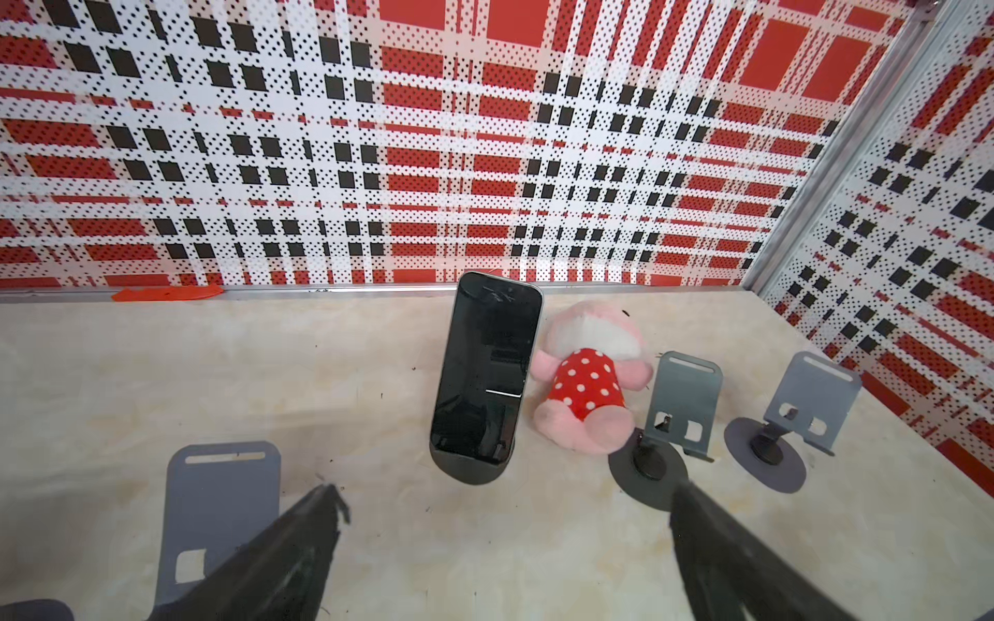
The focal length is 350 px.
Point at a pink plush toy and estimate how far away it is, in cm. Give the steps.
Location: (591, 363)
Opposite edges: (564, 447), (613, 305)
Span in pixels = sqrt((613 - 564)^2 + (447 - 305)^2) = 150 px
Real span: about 15.9 cm
Distance from the camera = focal length * real span / span in pixels = 350 * 15.9 / 150 = 37.1 cm
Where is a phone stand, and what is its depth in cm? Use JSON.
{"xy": [819, 386], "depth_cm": 35.3}
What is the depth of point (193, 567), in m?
0.197
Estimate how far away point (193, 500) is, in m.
0.198
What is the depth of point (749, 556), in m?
0.068
